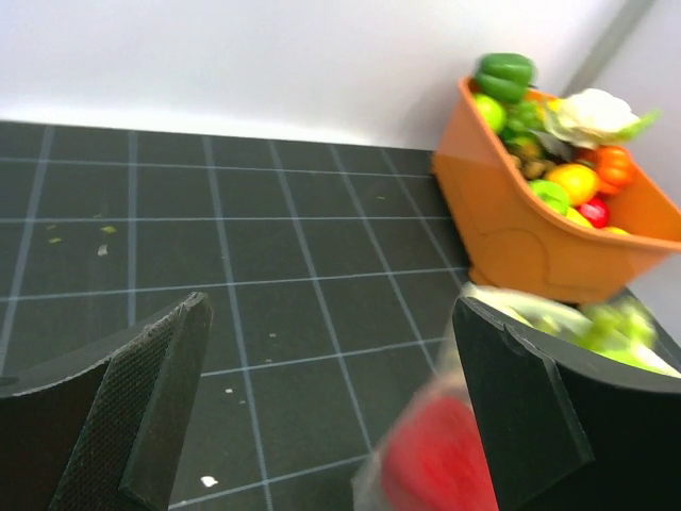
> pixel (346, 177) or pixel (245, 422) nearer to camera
Pixel (245, 422)
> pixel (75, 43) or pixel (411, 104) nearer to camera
Pixel (75, 43)
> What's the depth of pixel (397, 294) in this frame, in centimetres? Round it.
55 centimeters
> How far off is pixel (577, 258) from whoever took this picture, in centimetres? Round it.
51 centimeters
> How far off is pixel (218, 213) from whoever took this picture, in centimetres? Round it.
55 centimeters
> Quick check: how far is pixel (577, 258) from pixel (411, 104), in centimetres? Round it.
40 centimeters
